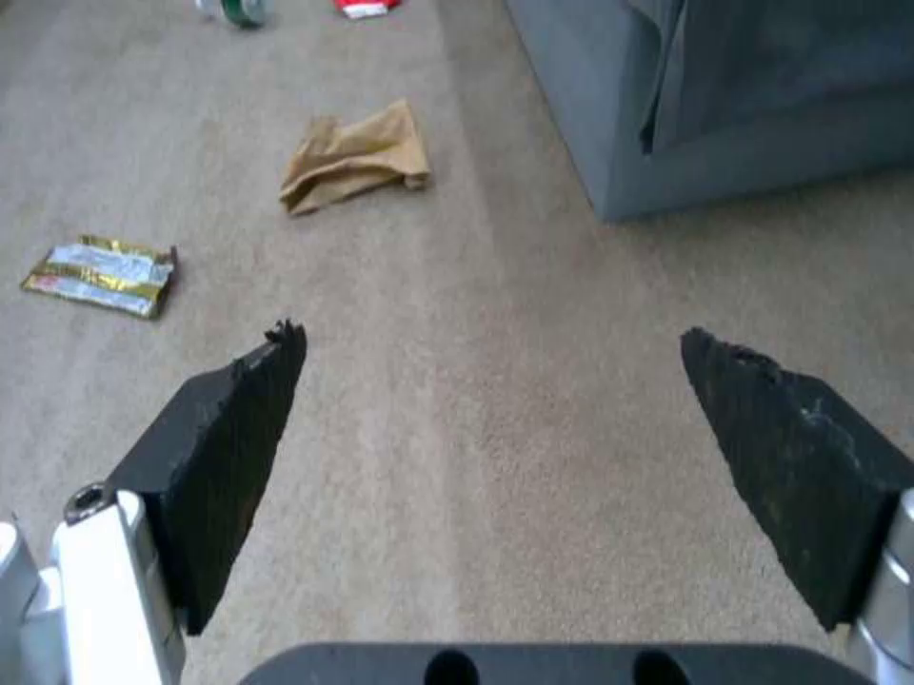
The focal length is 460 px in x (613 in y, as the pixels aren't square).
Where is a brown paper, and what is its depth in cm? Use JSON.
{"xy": [338, 163], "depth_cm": 55.5}
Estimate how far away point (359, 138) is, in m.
0.556
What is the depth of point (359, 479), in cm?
38.9
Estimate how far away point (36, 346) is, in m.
0.502
